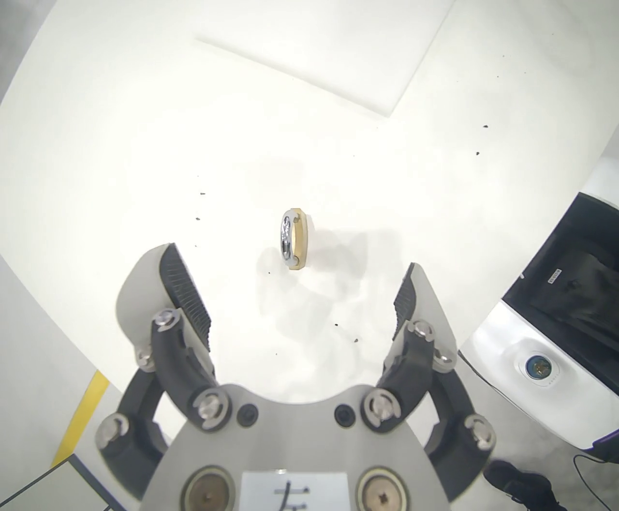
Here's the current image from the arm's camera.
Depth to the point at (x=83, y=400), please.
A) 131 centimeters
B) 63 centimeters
A)
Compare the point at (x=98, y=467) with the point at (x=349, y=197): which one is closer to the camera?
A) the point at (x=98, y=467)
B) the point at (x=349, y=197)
B)
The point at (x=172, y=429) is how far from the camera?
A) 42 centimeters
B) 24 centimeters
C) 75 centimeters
B)
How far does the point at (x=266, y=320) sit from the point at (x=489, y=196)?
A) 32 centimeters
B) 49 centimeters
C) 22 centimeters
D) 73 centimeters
C)
